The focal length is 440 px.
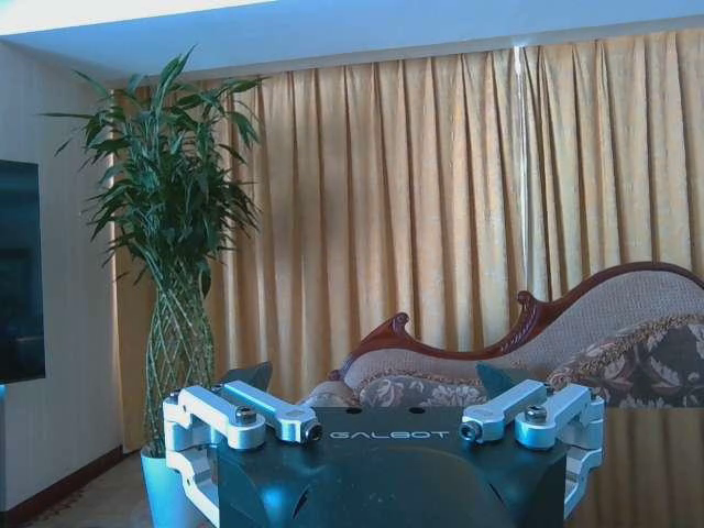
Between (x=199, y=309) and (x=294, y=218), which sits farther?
(x=294, y=218)

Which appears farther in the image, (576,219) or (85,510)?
(576,219)

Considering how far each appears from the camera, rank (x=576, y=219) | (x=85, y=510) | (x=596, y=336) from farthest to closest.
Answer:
(x=576, y=219) → (x=85, y=510) → (x=596, y=336)

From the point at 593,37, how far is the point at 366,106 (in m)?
1.334

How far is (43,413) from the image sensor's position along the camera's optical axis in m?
2.170

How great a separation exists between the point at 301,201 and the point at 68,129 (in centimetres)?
135.6

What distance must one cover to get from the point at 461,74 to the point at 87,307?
2.571 metres

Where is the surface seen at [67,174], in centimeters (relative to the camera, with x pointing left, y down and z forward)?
(159.6, -53.4, 239.5)

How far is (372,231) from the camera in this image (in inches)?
101.15

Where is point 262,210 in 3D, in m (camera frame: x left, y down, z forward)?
(0.558, -0.363, 2.645)

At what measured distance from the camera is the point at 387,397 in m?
1.689

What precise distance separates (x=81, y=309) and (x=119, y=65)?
1.377 metres

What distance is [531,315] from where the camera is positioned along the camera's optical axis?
195.1cm

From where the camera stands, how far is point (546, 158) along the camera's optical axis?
2.464 m

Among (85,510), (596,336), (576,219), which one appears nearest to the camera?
(596,336)

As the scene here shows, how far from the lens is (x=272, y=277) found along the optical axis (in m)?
2.639

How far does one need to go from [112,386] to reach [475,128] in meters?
2.701

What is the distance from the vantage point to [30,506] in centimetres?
206.2

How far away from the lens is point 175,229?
1907mm

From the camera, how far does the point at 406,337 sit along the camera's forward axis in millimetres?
2020

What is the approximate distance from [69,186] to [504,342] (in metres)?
2.450

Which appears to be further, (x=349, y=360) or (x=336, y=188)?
(x=336, y=188)

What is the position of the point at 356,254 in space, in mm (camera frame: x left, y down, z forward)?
(-19, -92, 2594)
